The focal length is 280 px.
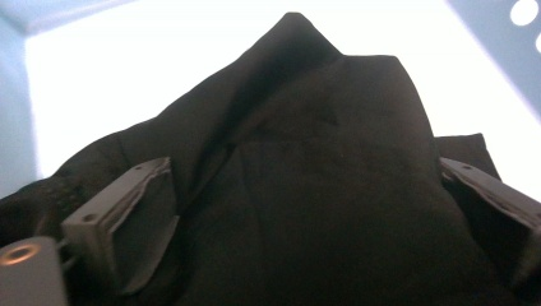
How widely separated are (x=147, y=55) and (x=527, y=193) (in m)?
0.17

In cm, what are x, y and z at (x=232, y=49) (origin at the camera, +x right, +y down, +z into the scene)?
(-1.7, -4.8, 12.7)

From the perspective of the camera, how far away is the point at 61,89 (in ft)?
0.39

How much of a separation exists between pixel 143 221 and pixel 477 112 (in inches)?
5.22

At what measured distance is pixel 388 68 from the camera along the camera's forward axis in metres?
0.12

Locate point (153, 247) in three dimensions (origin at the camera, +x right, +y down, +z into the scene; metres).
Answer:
(-0.031, 0.025, 0.074)

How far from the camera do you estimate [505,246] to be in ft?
0.21

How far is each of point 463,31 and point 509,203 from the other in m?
0.10

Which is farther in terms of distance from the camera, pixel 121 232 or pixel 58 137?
pixel 58 137

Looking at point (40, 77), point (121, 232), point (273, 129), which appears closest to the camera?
point (121, 232)

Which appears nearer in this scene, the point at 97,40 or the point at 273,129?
the point at 273,129

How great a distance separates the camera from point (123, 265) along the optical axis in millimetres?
62

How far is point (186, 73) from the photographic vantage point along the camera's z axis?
122mm

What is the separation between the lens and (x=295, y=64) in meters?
0.10

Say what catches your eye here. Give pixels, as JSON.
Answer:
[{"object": "dark cloth", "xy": [319, 158]}]

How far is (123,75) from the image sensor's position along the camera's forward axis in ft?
0.40

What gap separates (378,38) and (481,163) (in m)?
0.07

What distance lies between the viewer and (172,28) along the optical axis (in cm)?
13.0
